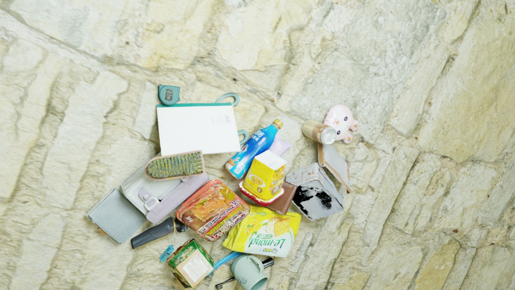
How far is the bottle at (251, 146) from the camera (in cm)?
110.2
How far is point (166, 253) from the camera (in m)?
1.090
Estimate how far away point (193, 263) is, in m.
1.020
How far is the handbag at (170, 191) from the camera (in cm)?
100.3
